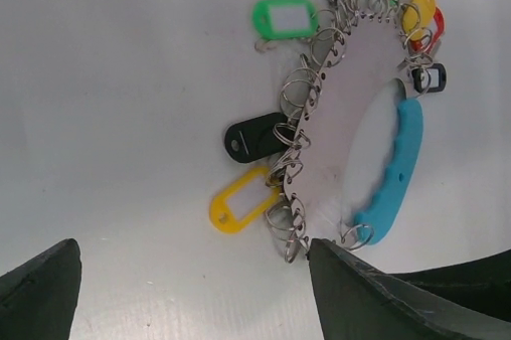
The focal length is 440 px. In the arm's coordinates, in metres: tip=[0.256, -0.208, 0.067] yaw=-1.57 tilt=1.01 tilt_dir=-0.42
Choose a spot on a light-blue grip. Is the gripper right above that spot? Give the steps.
Light-blue grip: at (379, 215)
Spot straight below the gripper: (124, 237)
Offset right in the picture ≈ 0.185 m
Offset up in the picture ≈ 0.006 m
Picture right, in the arm's axes = (cos(yaw), sin(yaw)) = (cos(-1.57), sin(-1.57)) = (0.001, -1.000)
Picture up, in the arm's axes = (-sin(yaw), cos(yaw)) = (1.000, 0.001)
Move = offset right * picture right + offset up * picture up = 0.185 * (0.001, -1.000) + 0.006 * (1.000, 0.001) = (0.006, -0.185) m
Goal = tip + move = (0.256, -0.208) + (0.006, -0.185) = (0.262, -0.393) m
Length of the move = sqrt(0.006^2 + (-0.185)^2) = 0.185 m
Lined up (within 0.02 m)? 0.185 >= 0.02, so no
